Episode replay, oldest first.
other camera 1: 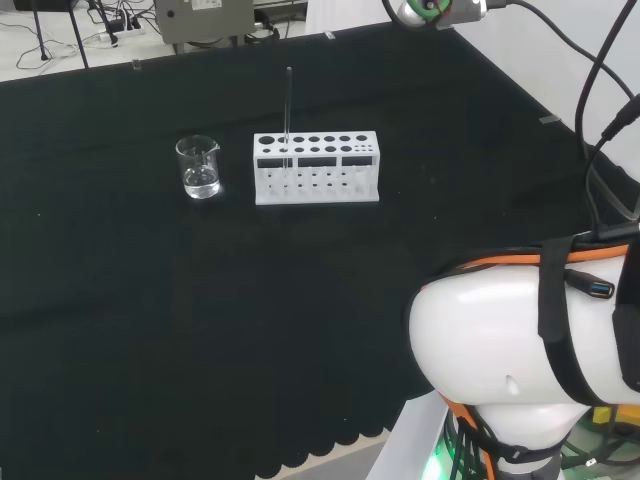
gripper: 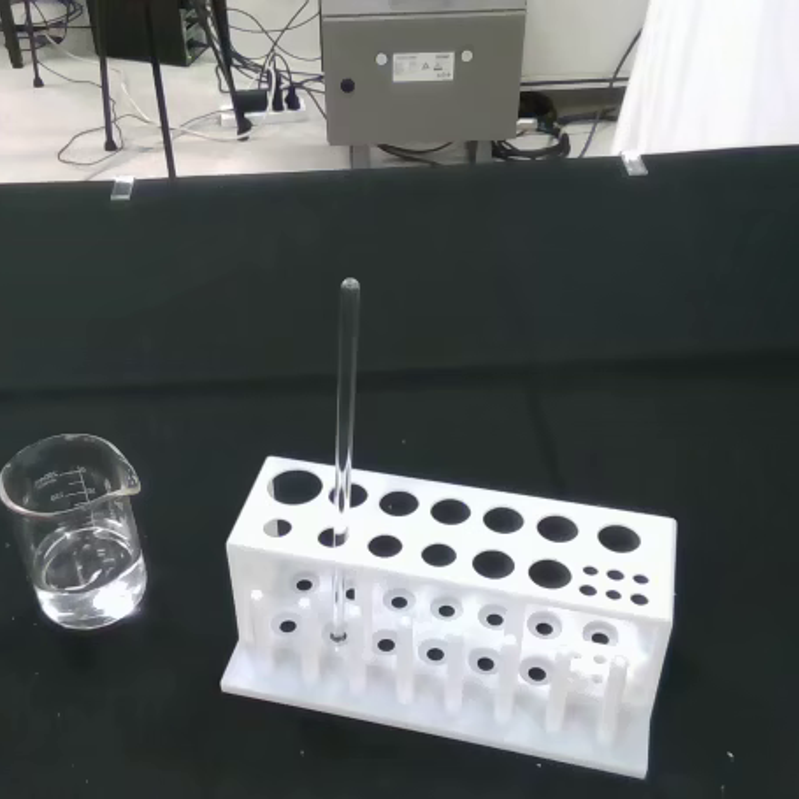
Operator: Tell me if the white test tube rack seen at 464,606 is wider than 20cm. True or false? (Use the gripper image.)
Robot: false
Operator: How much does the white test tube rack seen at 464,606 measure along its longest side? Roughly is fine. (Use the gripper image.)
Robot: I'd guess 23cm.
